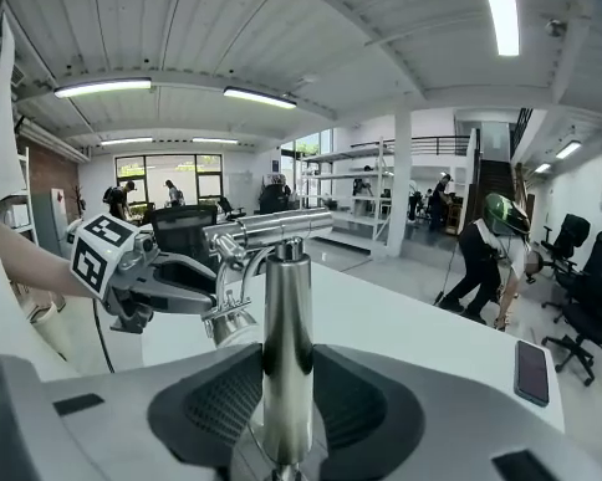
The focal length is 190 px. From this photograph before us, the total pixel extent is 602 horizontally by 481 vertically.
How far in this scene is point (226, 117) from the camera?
11.622 ft

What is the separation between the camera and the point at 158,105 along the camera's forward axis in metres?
2.44

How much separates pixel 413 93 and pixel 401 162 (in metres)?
1.17

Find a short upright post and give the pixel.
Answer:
(287,325)

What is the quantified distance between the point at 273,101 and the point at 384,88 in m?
1.81

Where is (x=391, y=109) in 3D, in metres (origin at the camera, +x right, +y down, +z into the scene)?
(1.589, -2.263, 2.794)

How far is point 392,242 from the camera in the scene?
327.8 cm

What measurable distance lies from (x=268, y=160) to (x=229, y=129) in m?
1.66

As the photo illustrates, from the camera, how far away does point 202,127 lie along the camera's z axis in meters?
3.60

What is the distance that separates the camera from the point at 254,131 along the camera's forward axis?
169.33 inches

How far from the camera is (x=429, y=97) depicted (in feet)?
7.50

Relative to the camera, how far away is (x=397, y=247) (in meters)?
3.25

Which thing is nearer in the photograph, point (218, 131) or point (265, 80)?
point (265, 80)

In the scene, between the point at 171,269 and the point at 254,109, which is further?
the point at 254,109

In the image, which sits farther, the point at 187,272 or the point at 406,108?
the point at 406,108

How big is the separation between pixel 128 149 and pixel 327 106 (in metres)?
5.13

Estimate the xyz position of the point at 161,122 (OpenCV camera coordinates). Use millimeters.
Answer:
(-2918, -2583, 3050)

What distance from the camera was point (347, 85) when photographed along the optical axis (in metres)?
2.52
